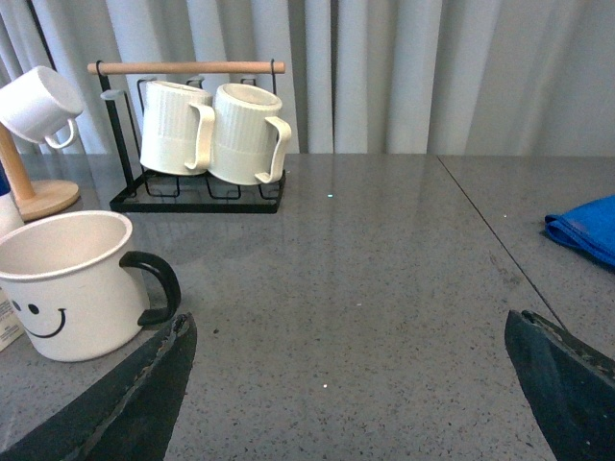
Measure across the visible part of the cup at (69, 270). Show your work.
Actual span ≈ 11.9 cm
Opposite edges: (57, 215), (89, 359)
Span in pixels = √((89 - 57)² + (359 - 215)²) = 148 px
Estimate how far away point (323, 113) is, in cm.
69.9
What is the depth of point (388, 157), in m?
0.70
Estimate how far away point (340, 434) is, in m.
0.24
